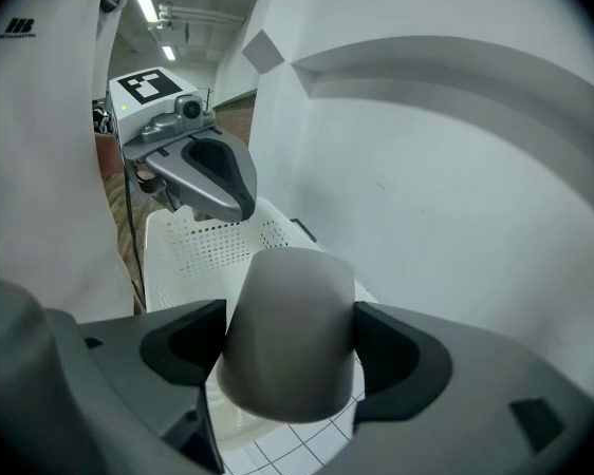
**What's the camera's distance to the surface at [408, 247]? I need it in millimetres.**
490 millimetres

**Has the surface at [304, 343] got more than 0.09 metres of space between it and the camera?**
No

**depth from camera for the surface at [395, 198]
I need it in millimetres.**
493 millimetres

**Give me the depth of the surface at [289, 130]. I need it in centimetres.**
79.7 centimetres

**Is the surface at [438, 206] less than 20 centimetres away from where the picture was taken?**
No

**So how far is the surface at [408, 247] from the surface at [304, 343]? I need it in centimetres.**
56.9 centimetres

